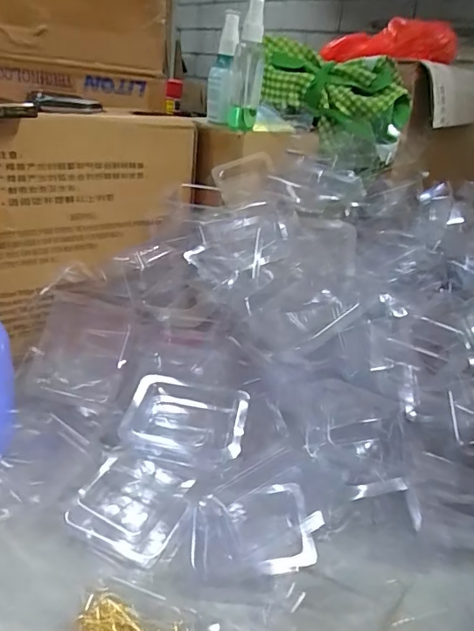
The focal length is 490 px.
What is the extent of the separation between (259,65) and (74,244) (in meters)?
0.299

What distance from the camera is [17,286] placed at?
531 mm

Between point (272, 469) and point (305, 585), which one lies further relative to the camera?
point (272, 469)

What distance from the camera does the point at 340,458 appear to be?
1.404 feet

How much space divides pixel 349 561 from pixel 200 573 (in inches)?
4.61

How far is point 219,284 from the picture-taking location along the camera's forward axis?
524 mm

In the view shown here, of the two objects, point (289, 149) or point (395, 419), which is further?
point (289, 149)

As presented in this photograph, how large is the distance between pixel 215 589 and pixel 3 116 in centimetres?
42.8

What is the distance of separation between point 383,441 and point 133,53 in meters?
0.631

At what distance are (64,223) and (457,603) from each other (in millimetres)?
504

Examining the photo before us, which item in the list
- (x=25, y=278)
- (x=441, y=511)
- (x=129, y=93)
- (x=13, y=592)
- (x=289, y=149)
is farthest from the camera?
(x=129, y=93)

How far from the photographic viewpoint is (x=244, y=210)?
53.7cm

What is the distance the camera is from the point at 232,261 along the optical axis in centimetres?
52.2

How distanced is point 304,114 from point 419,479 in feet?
1.532

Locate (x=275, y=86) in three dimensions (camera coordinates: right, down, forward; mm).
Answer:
(51, -306, 653)

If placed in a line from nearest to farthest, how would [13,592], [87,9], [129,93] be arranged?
[13,592]
[87,9]
[129,93]

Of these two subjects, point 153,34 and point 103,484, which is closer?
point 103,484

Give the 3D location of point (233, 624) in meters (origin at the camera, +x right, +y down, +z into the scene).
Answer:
(-0.002, 0.206, 0.326)

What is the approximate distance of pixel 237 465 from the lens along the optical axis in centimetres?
42.8

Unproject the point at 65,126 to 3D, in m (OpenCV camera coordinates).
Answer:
(-0.181, -0.200, 0.517)

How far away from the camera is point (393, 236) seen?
1.806ft

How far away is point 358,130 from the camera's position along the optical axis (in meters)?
0.617

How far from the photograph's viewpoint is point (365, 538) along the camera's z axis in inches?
15.61
